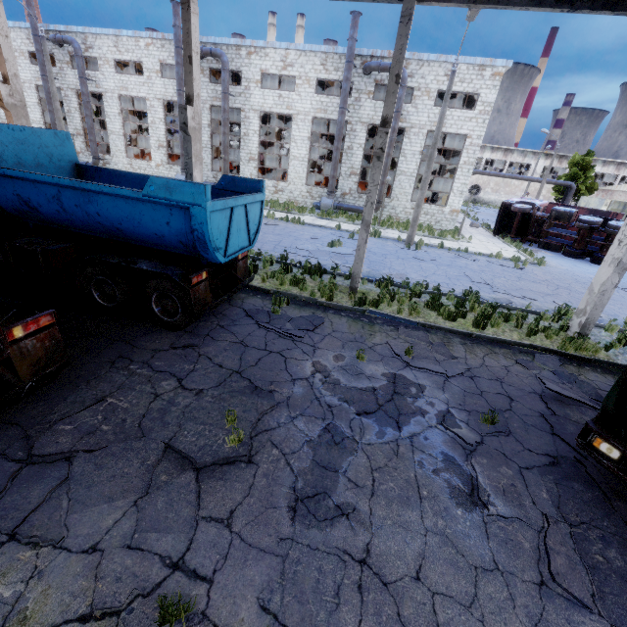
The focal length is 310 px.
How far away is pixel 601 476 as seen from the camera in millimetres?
4848

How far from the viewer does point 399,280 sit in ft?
41.2

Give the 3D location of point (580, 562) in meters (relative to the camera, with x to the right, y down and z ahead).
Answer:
(3.20, 2.98, 3.75)

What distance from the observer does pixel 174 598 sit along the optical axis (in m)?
3.00

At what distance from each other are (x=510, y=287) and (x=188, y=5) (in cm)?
1495

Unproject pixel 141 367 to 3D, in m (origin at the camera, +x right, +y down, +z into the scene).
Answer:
(-3.25, 1.03, 5.92)

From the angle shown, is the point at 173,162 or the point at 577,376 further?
the point at 173,162

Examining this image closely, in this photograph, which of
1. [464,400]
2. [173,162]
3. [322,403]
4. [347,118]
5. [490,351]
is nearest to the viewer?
[322,403]

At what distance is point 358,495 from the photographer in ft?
13.7

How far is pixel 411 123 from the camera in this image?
23.6 metres

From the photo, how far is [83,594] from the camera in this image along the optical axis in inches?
116

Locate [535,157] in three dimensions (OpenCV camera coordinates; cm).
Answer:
(3915, -2757, 5531)

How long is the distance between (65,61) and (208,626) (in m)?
41.4

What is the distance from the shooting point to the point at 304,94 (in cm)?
2453

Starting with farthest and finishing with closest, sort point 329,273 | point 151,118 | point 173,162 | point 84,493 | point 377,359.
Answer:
point 173,162 → point 151,118 → point 329,273 → point 377,359 → point 84,493

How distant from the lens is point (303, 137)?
25.8 metres

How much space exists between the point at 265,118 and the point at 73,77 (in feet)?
70.3

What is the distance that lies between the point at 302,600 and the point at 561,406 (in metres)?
6.23

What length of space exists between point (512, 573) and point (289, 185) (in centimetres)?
2824

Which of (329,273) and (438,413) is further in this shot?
(329,273)

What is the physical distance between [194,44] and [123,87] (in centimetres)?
2574

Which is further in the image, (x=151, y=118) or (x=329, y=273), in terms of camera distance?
(x=151, y=118)

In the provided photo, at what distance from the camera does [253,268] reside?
11133mm
